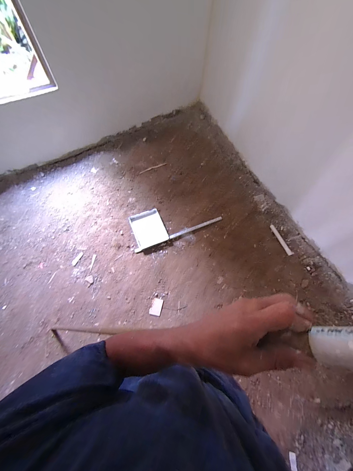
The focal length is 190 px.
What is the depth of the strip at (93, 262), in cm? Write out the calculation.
Endpoints: (95, 254), (89, 271)
Real size ≈ 15.9 cm
Apparent size = √((95 − 89)² + (271 − 254)²) = 18 px
Depth = focal length × real size / apparent size = 190 × 15.9 / 18 = 167.8 cm
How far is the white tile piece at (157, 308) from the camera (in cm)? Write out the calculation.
Endpoints: (158, 298), (154, 316)
Real size ≈ 14.2 cm
Apparent size = √((158 − 154)² + (316 − 298)²) = 18 px
Depth = focal length × real size / apparent size = 190 × 14.2 / 18 = 149.9 cm
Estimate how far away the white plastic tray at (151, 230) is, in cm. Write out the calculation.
Endpoints: (135, 249), (169, 238)
Real size ≈ 33.2 cm
Apparent size = √((169 − 135)² + (249 − 238)²) = 36 px
Depth = focal length × real size / apparent size = 190 × 33.2 / 36 = 175.2 cm
